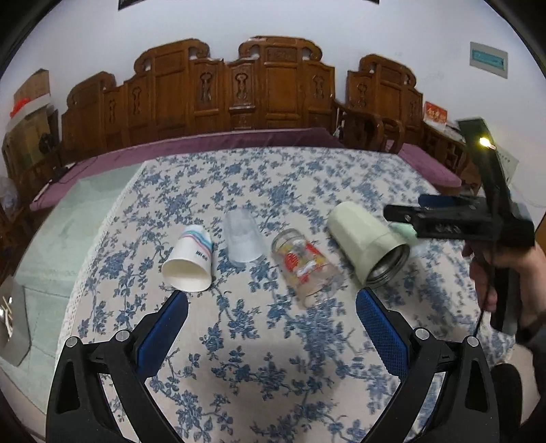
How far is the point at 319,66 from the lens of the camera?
1.014 meters

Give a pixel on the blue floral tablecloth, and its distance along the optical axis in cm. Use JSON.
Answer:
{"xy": [273, 358], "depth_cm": 22.2}

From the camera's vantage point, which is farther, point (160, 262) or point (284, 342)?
point (160, 262)

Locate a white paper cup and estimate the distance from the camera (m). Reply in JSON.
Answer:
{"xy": [189, 261], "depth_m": 0.249}

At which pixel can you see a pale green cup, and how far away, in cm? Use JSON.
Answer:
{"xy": [367, 240], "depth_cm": 27.1}

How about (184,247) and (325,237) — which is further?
(325,237)

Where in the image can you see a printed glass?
(305, 268)

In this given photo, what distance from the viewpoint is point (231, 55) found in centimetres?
94.3

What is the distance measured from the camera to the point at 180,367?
20.2 cm

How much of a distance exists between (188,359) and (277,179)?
1.442 feet

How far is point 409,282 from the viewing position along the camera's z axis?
301mm

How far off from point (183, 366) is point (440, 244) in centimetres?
54.0

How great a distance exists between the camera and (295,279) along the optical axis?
261 millimetres

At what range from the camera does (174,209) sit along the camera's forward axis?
423 mm

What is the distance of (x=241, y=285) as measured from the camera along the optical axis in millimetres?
299

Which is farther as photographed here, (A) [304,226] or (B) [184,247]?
(A) [304,226]

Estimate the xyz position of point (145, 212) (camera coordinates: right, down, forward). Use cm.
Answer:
(-29.0, -4.3, 41.3)

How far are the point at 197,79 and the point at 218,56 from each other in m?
0.204

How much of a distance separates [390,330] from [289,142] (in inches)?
42.48

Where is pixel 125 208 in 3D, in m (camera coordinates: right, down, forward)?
(-0.365, -0.057, 0.424)

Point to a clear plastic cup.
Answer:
[243,236]

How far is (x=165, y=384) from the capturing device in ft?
0.594
